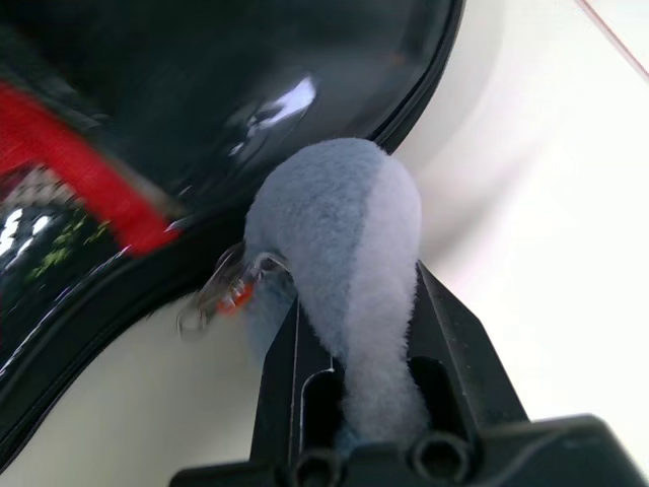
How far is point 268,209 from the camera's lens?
0.080 metres

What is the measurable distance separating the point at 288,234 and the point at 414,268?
0.076ft

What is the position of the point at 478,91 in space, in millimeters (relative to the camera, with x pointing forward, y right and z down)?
(154, 62, -59)

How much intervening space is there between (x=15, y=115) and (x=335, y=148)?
88 mm

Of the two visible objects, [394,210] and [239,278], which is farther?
[239,278]

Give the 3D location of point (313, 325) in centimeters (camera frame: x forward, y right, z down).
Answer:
(6.5, -0.1, 1.3)

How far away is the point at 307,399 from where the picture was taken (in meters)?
0.059

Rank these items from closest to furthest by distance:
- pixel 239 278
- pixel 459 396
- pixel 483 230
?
pixel 459 396 < pixel 239 278 < pixel 483 230

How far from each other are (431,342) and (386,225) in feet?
0.066

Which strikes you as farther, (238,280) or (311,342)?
(238,280)

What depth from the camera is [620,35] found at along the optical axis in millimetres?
185

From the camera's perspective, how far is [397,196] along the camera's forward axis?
7.1 cm

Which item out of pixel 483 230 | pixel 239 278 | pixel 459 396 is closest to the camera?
pixel 459 396

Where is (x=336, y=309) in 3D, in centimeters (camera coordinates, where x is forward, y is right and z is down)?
(6.3, 0.3, 1.1)

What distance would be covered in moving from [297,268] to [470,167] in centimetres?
10.5

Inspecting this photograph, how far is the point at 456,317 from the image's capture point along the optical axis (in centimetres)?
6.5

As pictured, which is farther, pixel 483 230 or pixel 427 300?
pixel 483 230

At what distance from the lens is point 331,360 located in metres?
0.061

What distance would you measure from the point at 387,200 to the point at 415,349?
0.083 ft

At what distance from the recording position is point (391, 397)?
0.192 ft

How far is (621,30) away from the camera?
186 mm

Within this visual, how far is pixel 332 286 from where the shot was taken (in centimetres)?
6.4
